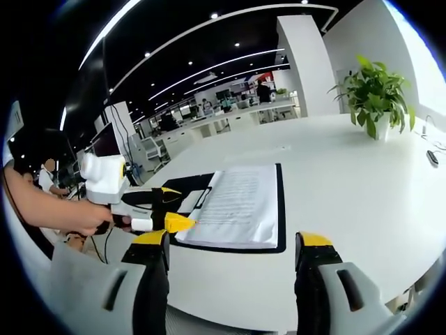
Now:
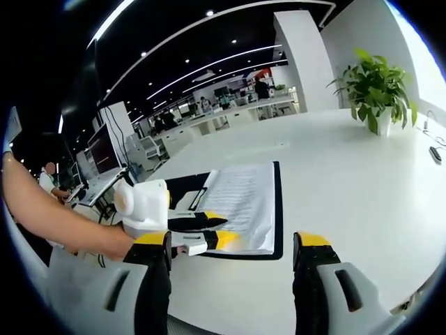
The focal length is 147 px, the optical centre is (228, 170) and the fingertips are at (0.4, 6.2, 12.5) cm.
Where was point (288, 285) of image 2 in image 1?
[290, 282]
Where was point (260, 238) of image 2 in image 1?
[263, 233]
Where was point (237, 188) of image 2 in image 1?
[240, 187]
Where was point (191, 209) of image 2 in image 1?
[196, 206]
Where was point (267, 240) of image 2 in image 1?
[270, 235]
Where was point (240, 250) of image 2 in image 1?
[244, 244]
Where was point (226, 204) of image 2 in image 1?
[230, 201]
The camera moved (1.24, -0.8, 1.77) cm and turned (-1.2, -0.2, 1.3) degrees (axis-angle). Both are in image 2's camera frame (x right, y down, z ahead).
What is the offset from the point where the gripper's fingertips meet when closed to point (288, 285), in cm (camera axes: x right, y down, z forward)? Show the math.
Same point in image 1: (290, 282)
Lens distortion: too large to triangulate
Depth ~ 14.4 cm
Right of the camera ~ 8.1 cm
Down from the camera ~ 15.8 cm
From the fingertips = (right, down, depth) - fingertips = (8.1, 15.8, 14.4) - (0.4, 6.2, 12.5) = (7.7, 9.6, 1.9) cm
Between the fingers? no
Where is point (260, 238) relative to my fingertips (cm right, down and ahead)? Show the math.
Same point in image 1: (263, 233)
Lens distortion: small
Without the rotation = (263, 233) rotated by (1.2, 0.2, -1.3) degrees = (265, 229)
Shift in y = 229 - 238 = -9 px, too small to triangulate
Depth ~ 21.9 cm
Right of the camera ~ 5.1 cm
Down from the camera ~ 11.0 cm
From the fingertips = (right, down, depth) - fingertips = (5.1, 11.0, 21.9) - (0.4, 6.2, 12.5) = (4.7, 4.8, 9.4) cm
Between the fingers? no
